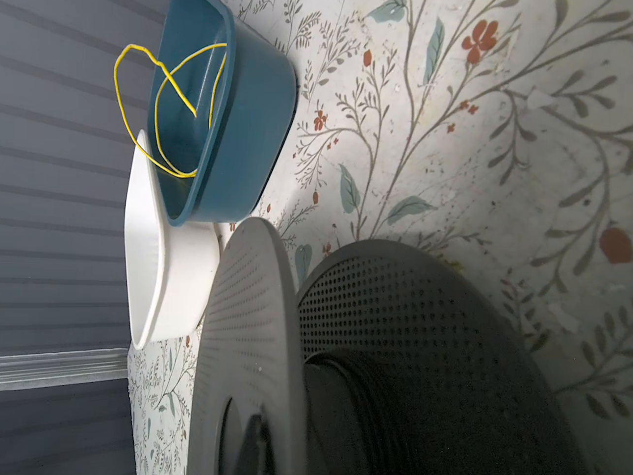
### Depth to the point at (529,122), please. [mm] Tell me briefly.
About 137 mm.

### How far off is the point at (233,7) from whoever took this picture? [mm] Tell me briefly.
Approximately 381 mm.

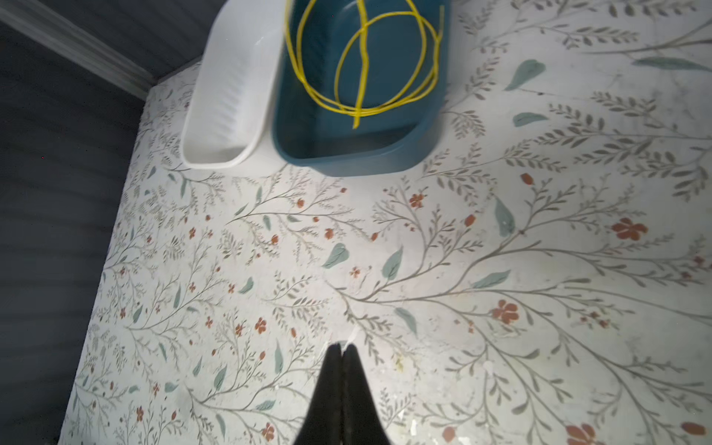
### Depth to the point at (122,394), please. [mm] Tell me briefly.
About 387 mm.

### How far off is the point at (591,374) from whoever took this picture? [mm] Tell me briefly.
Approximately 156 mm.

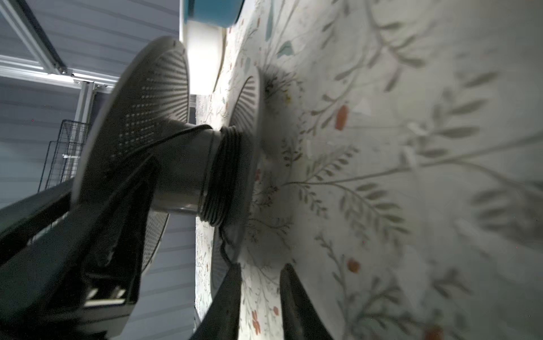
### Depth to the point at (39,254), please. [mm] Tell me briefly.
About 67 mm.

### How far off is the point at (305,48) from whoever took this picture? [mm] Tell me briefly.
Approximately 115 mm.

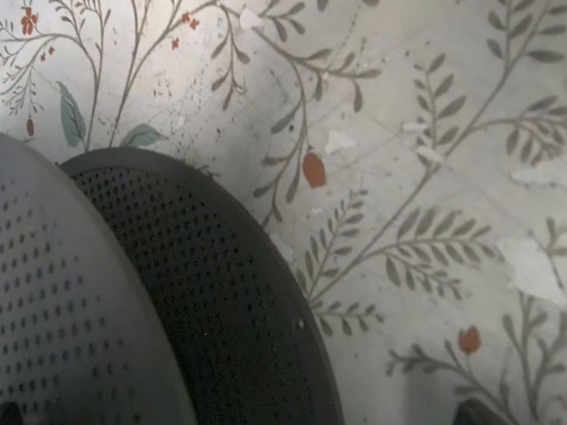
### Depth to the point at (181,17), please. [mm] Tell me briefly.
About 160 mm.

### How far off is the point at (262,290) from whoever took this picture? [mm] Tell me briefly.
Approximately 147 mm.

